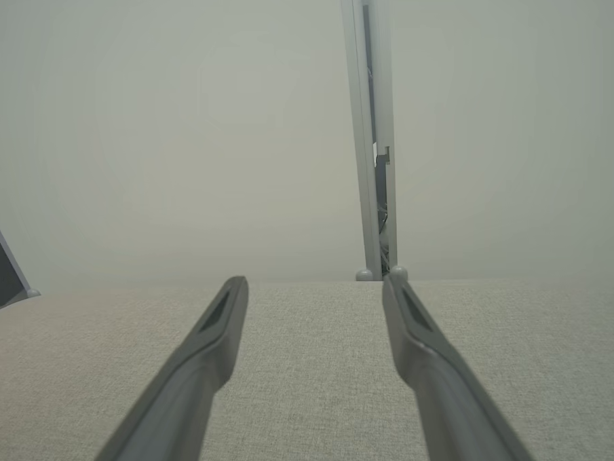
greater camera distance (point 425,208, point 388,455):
point 425,208
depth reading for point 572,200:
61.5cm
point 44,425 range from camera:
28.8cm
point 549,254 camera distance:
66.9cm
